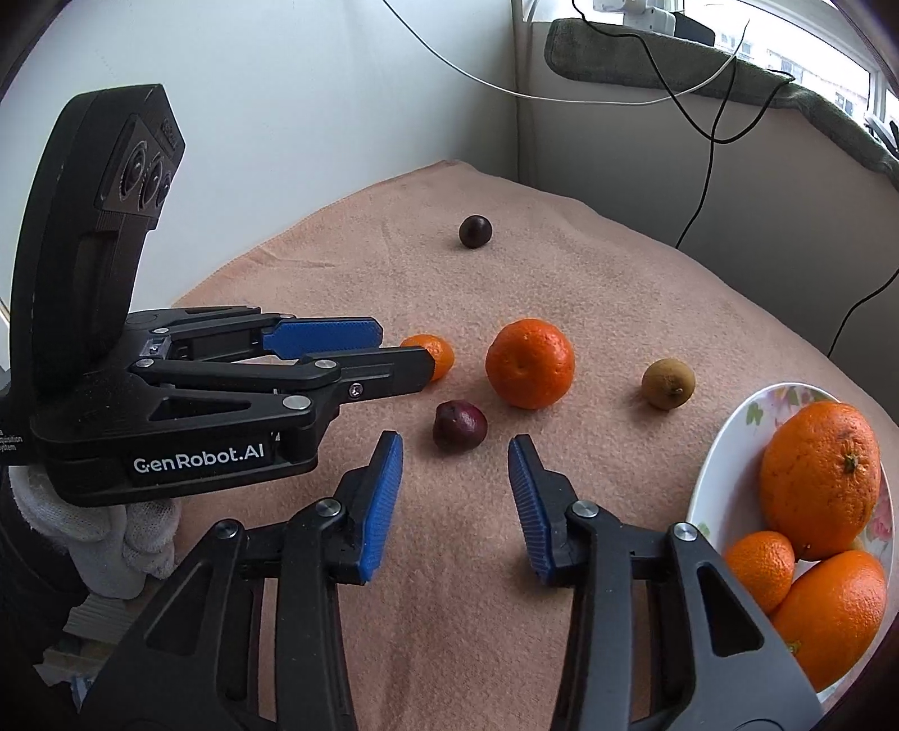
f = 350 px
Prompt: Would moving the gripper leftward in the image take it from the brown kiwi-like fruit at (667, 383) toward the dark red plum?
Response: yes

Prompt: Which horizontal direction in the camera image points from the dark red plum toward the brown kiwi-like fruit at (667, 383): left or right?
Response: right

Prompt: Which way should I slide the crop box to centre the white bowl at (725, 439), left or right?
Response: right

